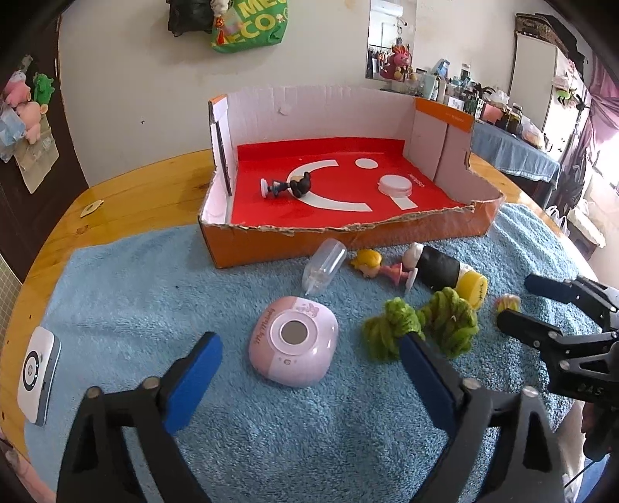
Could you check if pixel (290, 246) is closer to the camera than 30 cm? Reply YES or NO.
YES
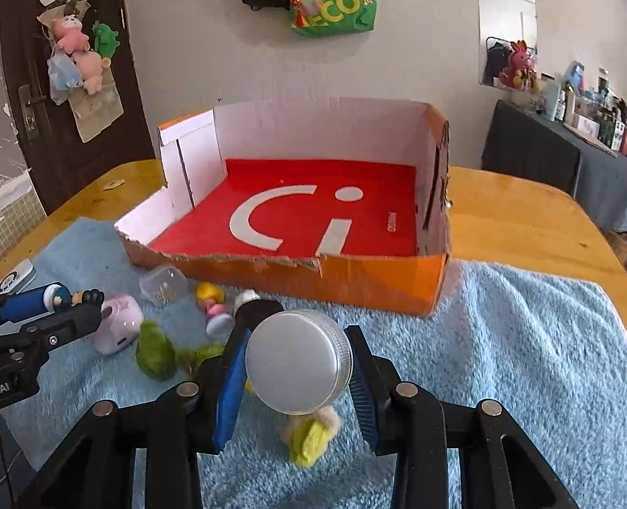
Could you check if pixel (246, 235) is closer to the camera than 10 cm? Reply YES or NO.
NO
